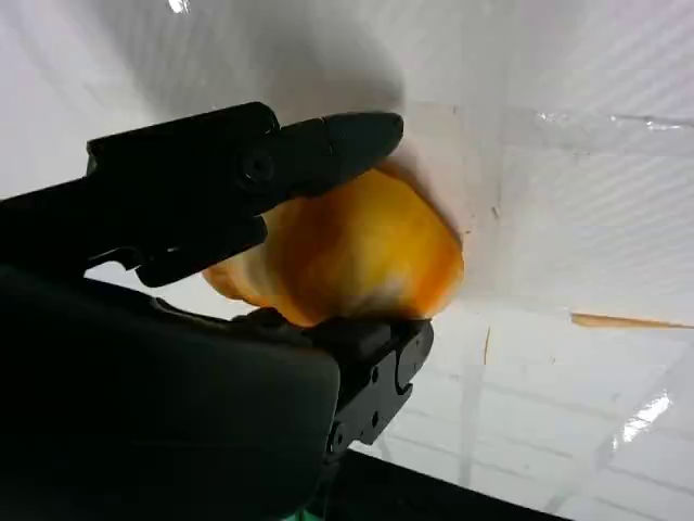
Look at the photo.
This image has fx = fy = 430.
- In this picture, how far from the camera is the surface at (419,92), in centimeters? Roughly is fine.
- 12 cm
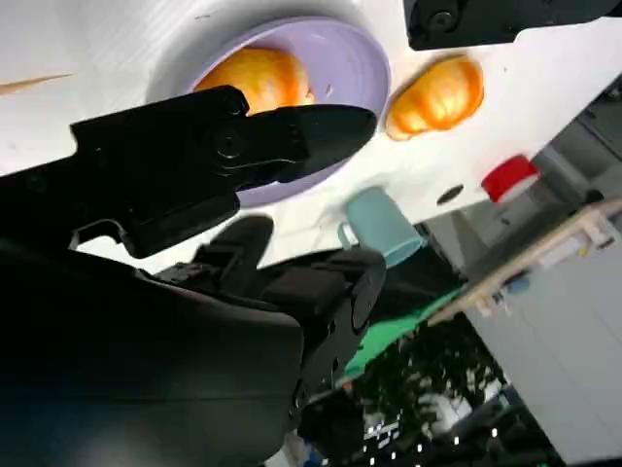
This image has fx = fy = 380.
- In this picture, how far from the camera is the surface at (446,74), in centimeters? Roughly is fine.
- 35 cm
